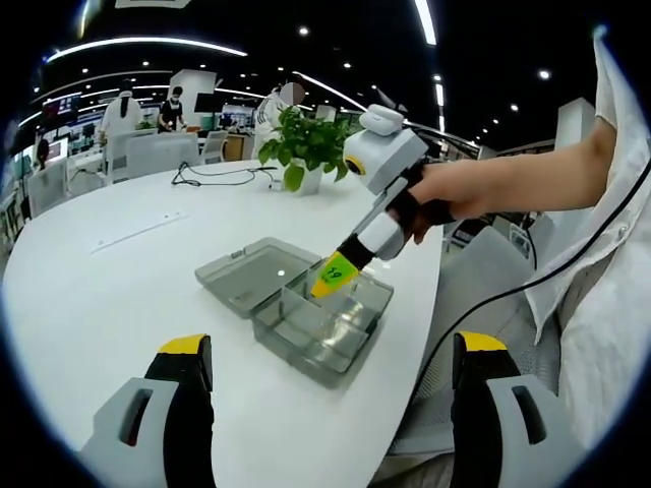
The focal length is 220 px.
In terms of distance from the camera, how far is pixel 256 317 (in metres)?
0.204

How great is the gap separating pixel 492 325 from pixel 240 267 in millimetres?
355

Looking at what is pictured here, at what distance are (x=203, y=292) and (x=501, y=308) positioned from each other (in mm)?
409

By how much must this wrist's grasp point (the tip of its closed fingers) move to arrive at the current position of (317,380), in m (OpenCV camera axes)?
(-0.016, 0.088, 0.078)

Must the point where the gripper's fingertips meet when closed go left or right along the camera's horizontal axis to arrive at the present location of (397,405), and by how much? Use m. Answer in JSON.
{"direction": "right", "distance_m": 0.069}

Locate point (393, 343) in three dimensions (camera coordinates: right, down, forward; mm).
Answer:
(85, 135, 256)

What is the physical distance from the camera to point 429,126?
15.645 ft

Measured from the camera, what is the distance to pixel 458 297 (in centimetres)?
31.3

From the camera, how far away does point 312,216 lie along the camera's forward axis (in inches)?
23.21

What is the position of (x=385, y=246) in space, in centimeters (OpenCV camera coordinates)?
(4.7, 0.3, 17.9)

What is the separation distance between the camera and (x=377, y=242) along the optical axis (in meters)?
0.175

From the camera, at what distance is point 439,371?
20.4 centimetres

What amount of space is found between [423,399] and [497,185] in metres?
0.242

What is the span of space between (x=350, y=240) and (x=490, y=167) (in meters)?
0.155

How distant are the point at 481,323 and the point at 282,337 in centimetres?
24.4

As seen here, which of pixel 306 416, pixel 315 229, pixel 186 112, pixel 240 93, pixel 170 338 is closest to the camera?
pixel 306 416

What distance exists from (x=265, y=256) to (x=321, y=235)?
7.26 inches

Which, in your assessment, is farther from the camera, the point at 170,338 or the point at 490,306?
the point at 490,306

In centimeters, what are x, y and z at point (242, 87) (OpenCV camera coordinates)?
(-227.2, -402.3, 415.0)

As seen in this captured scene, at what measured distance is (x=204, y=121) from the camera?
2692 millimetres

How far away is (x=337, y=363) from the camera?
21.4 centimetres

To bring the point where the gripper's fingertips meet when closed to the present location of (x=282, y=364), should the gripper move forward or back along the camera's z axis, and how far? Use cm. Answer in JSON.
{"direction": "forward", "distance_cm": 8.7}

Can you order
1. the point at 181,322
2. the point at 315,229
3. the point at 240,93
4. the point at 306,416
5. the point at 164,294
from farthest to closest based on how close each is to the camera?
1. the point at 240,93
2. the point at 315,229
3. the point at 164,294
4. the point at 181,322
5. the point at 306,416

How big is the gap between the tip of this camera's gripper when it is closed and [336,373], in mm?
77

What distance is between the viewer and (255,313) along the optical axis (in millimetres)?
215

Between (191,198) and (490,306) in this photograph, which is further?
(191,198)
